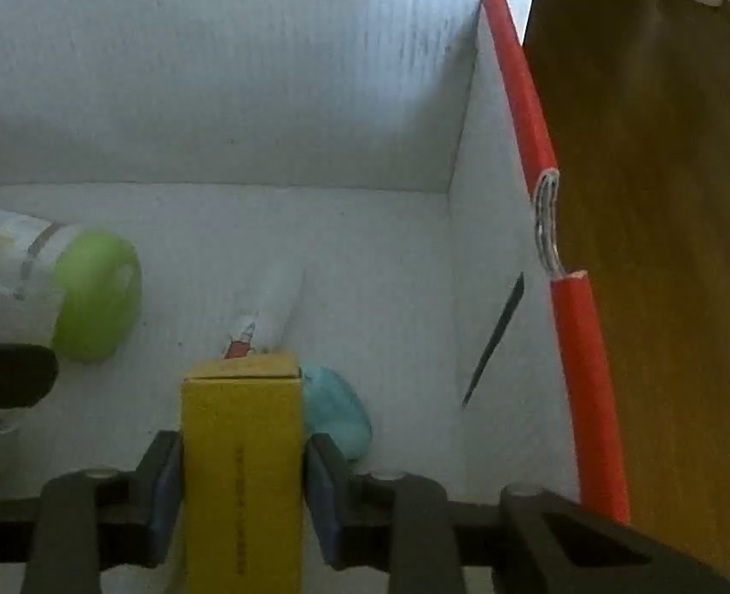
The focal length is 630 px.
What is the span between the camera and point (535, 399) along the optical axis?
0.139m

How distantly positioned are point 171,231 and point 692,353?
117.6cm

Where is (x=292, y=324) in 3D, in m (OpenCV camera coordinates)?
(-0.027, 0.010, 0.236)

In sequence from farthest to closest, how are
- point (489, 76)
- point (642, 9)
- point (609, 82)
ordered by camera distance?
point (642, 9) > point (609, 82) > point (489, 76)

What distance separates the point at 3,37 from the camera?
0.658ft

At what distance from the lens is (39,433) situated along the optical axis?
20.1cm

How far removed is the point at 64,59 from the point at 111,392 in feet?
0.424

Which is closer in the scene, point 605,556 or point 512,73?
point 605,556

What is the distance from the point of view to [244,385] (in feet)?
0.427

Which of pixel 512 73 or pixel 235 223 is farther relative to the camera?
pixel 235 223

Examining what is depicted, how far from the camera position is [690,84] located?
1.666 meters

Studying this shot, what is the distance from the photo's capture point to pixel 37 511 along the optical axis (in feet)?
0.263

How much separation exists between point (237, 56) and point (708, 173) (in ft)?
5.154

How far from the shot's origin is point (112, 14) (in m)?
0.200

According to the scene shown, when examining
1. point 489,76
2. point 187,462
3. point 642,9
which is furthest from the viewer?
point 642,9

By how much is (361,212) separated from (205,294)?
0.243 feet

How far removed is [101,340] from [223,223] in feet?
0.264

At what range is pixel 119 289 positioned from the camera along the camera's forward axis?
204 millimetres

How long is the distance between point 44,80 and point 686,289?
1.312 m

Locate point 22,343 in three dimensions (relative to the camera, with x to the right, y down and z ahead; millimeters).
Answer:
(-87, 12, 146)

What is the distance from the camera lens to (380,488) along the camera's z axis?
3.92 inches

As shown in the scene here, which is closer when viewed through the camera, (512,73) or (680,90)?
(512,73)

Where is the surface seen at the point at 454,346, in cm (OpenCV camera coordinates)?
(3.3, 1.8, 23.5)
